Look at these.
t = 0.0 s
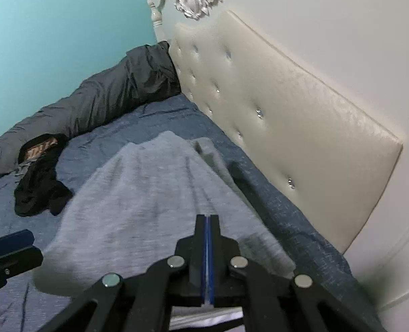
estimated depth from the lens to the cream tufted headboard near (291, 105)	26 cm
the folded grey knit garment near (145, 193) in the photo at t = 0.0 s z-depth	20 cm
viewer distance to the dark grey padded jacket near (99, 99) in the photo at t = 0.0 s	86 cm
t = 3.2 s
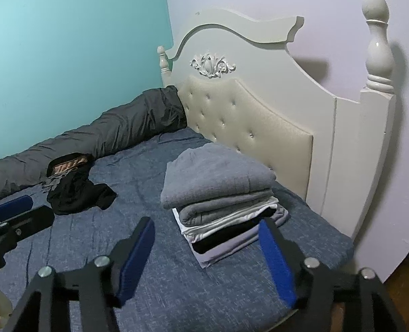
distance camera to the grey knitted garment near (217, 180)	44 cm
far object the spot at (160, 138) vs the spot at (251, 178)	the spot at (160, 138)
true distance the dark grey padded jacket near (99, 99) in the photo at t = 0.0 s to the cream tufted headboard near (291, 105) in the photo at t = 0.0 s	90 cm
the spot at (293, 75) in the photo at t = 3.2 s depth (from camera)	46 cm
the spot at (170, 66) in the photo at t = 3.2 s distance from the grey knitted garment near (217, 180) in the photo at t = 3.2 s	126 cm
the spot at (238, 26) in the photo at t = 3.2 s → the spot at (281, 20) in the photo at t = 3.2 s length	18 cm
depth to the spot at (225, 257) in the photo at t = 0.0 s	9 cm
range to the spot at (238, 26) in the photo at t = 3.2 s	53 cm
